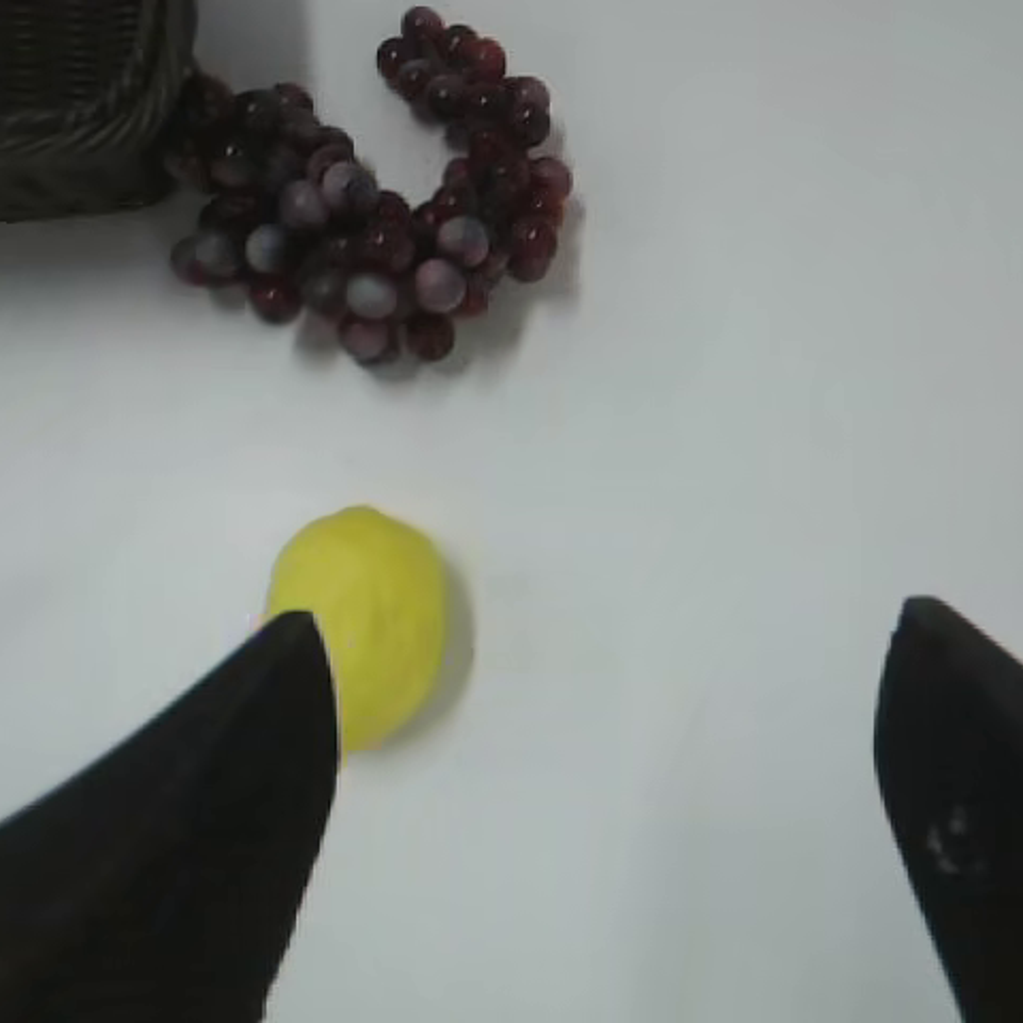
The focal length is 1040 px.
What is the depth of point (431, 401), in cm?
40.7
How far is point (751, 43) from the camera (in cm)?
45.5
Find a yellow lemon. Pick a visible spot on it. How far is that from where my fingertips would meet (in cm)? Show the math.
Where the fingertips would meet: at (614, 692), depth ≈ 12.1 cm
Yellow lemon: at (361, 570), depth ≈ 33.4 cm
Ahead = object depth - fingertip depth = 33.4 - 12.1 = 21.3 cm
Right of the fingertips ≈ -8.3 cm
Down from the fingertips ≈ 0.6 cm
Distance = √(ahead² + right² + down²) = √(21.3² + (-8.3)² + 0.6²) = 22.9 cm
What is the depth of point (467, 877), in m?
0.37
